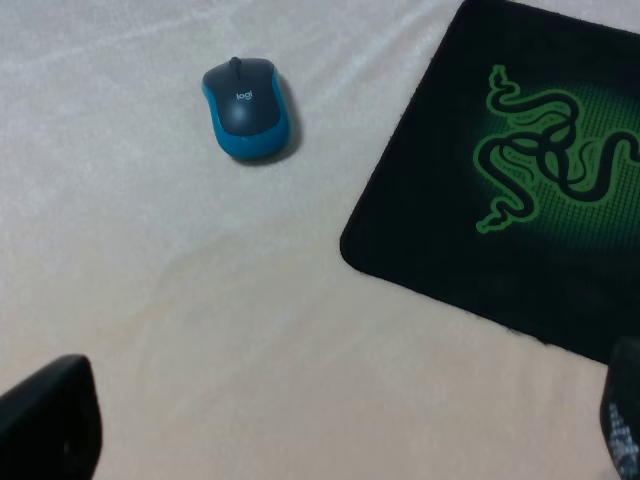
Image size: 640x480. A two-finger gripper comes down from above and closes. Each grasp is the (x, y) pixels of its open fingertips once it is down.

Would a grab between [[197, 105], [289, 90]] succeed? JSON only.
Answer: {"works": true}

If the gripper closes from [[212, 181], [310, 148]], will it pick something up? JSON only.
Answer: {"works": false, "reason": "slips"}

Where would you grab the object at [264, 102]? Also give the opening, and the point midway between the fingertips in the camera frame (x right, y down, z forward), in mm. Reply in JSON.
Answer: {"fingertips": [[198, 126], [298, 104]], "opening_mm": 74, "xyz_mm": [-55, -93, 440]}

